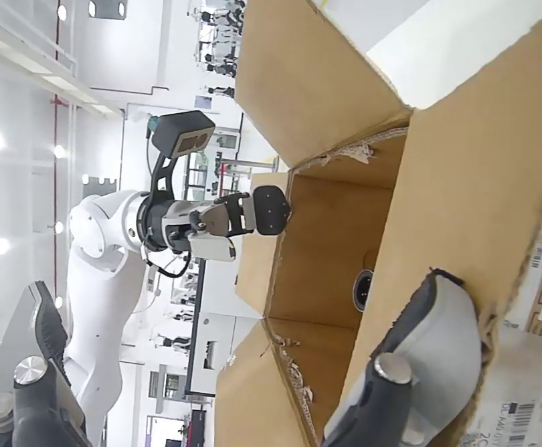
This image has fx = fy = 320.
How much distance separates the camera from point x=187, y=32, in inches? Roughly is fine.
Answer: 187 in
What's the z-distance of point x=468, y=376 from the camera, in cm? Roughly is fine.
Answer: 8 cm
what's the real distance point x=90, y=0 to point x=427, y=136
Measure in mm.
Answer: 6086 mm
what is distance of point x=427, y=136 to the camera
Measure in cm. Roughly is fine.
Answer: 14 cm
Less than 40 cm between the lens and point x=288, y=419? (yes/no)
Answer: Yes
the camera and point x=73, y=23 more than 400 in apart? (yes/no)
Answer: No
